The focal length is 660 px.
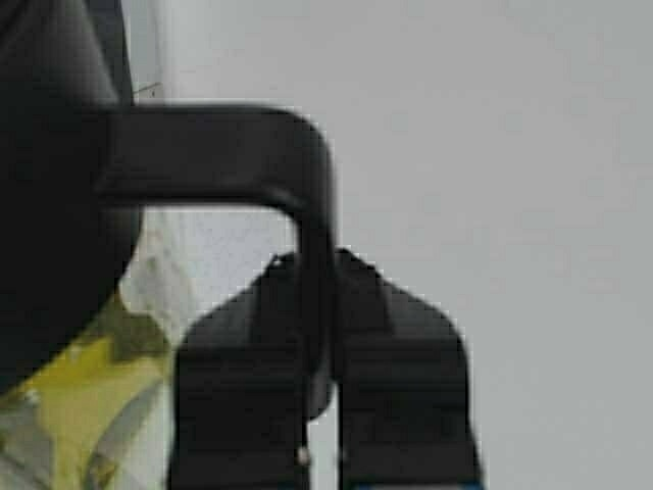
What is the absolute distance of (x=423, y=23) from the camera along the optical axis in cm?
37.6

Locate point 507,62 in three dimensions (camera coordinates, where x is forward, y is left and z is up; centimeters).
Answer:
(37.8, -8.6, 9.7)

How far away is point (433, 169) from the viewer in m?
0.41

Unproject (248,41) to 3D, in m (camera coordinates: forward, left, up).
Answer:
(0.393, 0.066, 0.114)

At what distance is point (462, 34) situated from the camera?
0.38 metres

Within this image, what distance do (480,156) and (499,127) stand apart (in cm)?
2.2

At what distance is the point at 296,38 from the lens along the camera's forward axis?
0.39 metres

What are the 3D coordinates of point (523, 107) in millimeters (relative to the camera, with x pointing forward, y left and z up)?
(388, -98, 73)

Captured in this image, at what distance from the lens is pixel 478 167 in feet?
1.33

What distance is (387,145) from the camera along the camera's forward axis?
1.340 ft

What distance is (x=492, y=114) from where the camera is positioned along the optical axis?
1.286 feet

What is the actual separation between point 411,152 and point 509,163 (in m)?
0.06

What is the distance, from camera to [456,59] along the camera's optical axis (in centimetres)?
38.1

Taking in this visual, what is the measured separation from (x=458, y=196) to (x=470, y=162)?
0.077ft

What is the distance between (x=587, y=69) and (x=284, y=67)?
0.18 meters

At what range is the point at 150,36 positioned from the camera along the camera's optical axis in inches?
15.70

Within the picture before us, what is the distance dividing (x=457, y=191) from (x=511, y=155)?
0.04 meters
